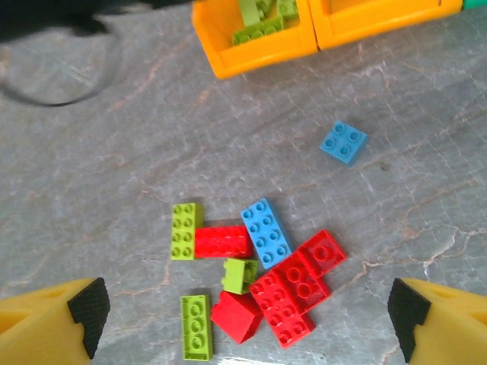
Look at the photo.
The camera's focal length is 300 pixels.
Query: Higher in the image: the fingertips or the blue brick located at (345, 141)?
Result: the blue brick located at (345, 141)
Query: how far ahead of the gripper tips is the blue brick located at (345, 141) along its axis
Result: 7.7 inches
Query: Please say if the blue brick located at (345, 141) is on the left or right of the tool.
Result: right
